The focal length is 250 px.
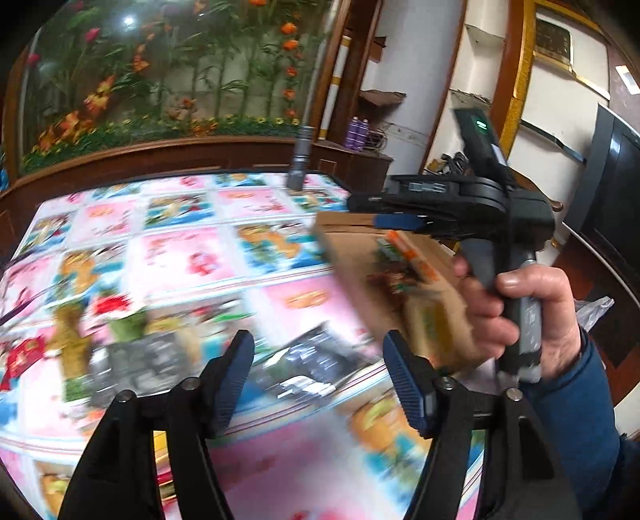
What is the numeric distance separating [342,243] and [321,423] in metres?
0.276

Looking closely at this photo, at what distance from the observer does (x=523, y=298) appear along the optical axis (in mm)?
132

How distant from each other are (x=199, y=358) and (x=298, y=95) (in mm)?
1497

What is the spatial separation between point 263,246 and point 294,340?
161 millimetres

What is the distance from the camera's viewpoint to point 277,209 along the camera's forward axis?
44.1 centimetres

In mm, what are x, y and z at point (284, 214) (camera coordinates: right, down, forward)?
(-62, -98, 432)

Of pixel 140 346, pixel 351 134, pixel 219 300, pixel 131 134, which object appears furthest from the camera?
pixel 351 134

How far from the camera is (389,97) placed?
1.354m

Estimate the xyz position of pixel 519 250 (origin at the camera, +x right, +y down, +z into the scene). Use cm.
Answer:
(14.7, -1.4, 13.7)

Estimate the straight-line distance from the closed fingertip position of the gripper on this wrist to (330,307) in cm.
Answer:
14.2

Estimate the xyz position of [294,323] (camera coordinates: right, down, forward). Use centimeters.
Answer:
(-2.5, 5.5, 24.3)

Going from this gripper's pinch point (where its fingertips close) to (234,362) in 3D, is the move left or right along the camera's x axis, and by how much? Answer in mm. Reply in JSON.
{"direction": "left", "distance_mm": 35}

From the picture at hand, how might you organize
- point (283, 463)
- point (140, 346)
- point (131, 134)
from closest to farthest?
point (283, 463), point (140, 346), point (131, 134)

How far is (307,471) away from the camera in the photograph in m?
0.131

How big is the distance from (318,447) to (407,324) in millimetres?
160

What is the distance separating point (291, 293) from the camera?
0.276 meters

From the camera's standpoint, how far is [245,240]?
342mm

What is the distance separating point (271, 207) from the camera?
44.6 cm

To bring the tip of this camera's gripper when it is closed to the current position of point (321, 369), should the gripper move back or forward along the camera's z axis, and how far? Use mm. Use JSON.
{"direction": "forward", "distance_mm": 74}

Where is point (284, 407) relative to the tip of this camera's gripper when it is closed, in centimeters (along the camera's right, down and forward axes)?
(-2.7, 7.4, 4.0)

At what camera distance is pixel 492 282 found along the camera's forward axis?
151mm

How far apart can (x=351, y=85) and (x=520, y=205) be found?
5.378ft

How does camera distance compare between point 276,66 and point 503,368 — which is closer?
point 503,368

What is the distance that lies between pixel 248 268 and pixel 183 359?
0.466 feet

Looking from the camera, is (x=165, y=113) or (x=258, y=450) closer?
(x=258, y=450)

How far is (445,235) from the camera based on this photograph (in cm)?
22.8
